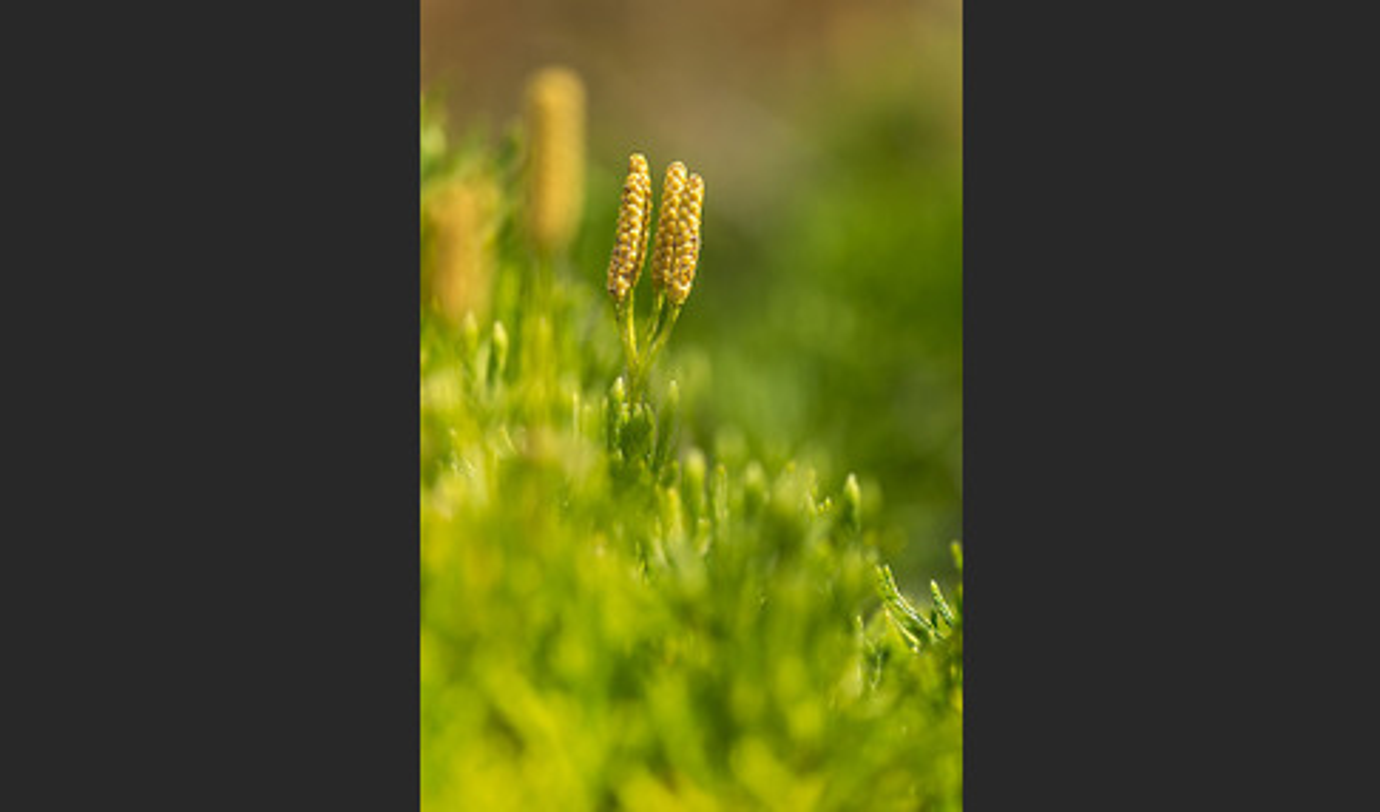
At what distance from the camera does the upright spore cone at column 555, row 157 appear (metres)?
~0.309 m.
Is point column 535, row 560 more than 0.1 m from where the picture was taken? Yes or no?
Yes.
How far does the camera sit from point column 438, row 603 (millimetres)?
~300 mm.
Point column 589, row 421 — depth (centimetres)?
~31.4 cm.
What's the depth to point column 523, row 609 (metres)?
~0.298 m.
